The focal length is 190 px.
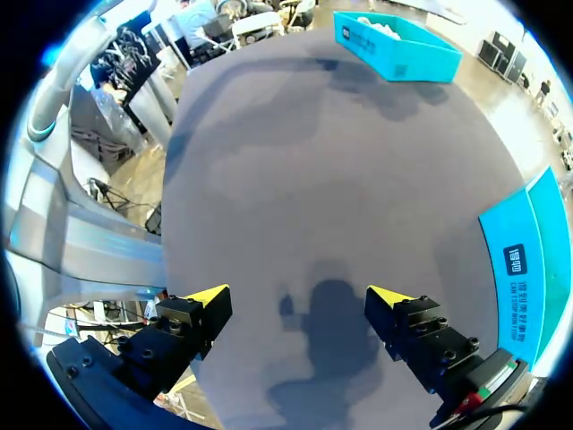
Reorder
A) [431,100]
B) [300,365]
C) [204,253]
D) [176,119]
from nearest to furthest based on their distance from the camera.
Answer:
[300,365] < [204,253] < [431,100] < [176,119]

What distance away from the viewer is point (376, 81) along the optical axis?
1.230 ft

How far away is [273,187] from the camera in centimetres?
32.5

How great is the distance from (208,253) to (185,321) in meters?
0.275

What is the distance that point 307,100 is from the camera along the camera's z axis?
37.7cm

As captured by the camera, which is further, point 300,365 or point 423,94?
point 423,94

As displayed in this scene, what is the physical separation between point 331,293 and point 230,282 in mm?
166

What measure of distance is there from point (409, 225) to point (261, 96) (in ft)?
1.488

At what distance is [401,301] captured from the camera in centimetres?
8.5

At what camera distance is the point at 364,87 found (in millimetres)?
371

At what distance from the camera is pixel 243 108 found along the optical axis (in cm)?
40.3

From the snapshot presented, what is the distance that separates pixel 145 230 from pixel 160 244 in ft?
0.304

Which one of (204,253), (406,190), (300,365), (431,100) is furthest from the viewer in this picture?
(431,100)

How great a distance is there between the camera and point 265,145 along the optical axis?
35.5 cm

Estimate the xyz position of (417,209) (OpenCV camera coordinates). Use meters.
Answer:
(0.202, -0.019, 0.275)

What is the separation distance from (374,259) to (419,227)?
97 millimetres

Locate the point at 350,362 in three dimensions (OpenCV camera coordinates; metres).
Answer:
(0.080, 0.223, 0.226)

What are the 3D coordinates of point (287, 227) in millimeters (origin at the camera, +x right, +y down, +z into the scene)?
(-18, 12, 301)

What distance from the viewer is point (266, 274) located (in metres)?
0.286

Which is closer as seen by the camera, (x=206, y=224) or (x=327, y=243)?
(x=327, y=243)

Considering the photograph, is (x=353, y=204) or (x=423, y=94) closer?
(x=353, y=204)

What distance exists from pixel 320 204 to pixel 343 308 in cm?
16.8

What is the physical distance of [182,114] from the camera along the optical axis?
460mm
